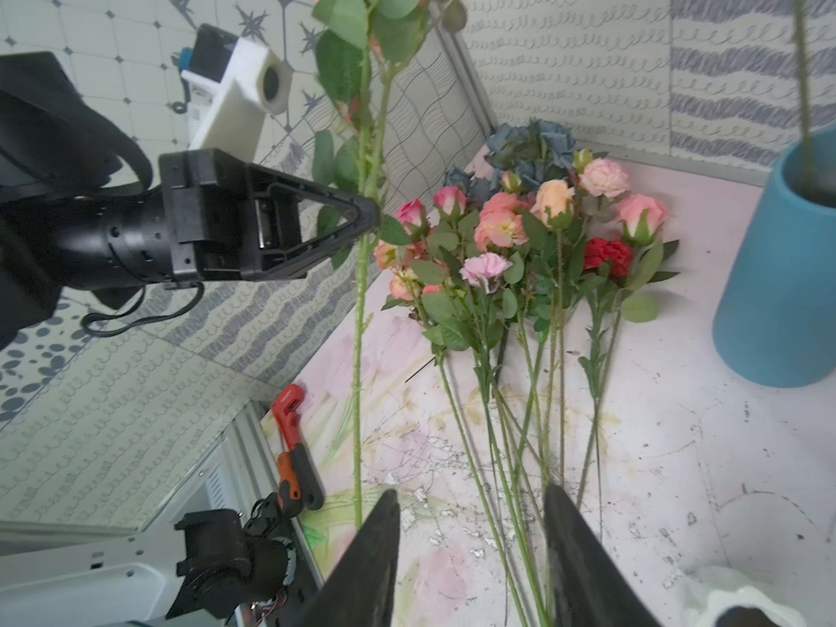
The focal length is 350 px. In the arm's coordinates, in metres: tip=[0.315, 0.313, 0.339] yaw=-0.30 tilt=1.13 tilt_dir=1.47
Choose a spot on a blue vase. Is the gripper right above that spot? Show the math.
Blue vase: pixel (818, 264)
Where the gripper would land: (605, 560)
Error right in the picture ≈ 0.171 m
Error up in the picture ≈ 0.129 m
Picture right, in the arm's axes = (cos(yaw), sin(yaw)) = (cos(-0.30), sin(-0.30)) = (0.955, -0.296)
Picture up, in the arm's axes = (-sin(yaw), cos(yaw)) = (0.296, 0.955)
Move = error right · picture right + error up · picture up = 0.171 · (0.955, -0.296) + 0.129 · (0.296, 0.955) = (0.201, 0.073) m
Goal = tip + move = (0.315, 0.313) + (0.201, 0.073) = (0.516, 0.386) m
Length of the move = √(0.201² + 0.073²) = 0.214 m
Lined up (within 0.02 m)? 0.214 ≥ 0.02, so no
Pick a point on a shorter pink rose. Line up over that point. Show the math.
Shorter pink rose: pixel (605, 177)
Where the gripper would land: (605, 560)
Error right in the picture ≈ 0.091 m
Error up in the picture ≈ 0.367 m
Picture right, in the arm's axes = (cos(yaw), sin(yaw)) = (cos(-0.30), sin(-0.30)) = (0.955, -0.296)
Picture up, in the arm's axes = (-sin(yaw), cos(yaw)) = (0.296, 0.955)
Move = error right · picture right + error up · picture up = 0.091 · (0.955, -0.296) + 0.367 · (0.296, 0.955) = (0.196, 0.324) m
Goal = tip + move = (0.315, 0.313) + (0.196, 0.324) = (0.511, 0.637) m
Length of the move = √(0.196² + 0.324²) = 0.379 m
Lined up already (within 0.02 m)? 0.379 ≥ 0.02, so no
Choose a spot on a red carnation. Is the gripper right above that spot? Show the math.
Red carnation: pixel (602, 251)
Where the gripper would land: (605, 560)
Error right in the picture ≈ 0.066 m
Error up in the picture ≈ 0.280 m
Picture right, in the arm's axes = (cos(yaw), sin(yaw)) = (cos(-0.30), sin(-0.30)) = (0.955, -0.296)
Picture up, in the arm's axes = (-sin(yaw), cos(yaw)) = (0.296, 0.955)
Move = error right · picture right + error up · picture up = 0.066 · (0.955, -0.296) + 0.280 · (0.296, 0.955) = (0.146, 0.248) m
Goal = tip + move = (0.315, 0.313) + (0.146, 0.248) = (0.461, 0.561) m
Length of the move = √(0.146² + 0.248²) = 0.288 m
Lined up (within 0.02 m)? 0.288 ≥ 0.02, so no
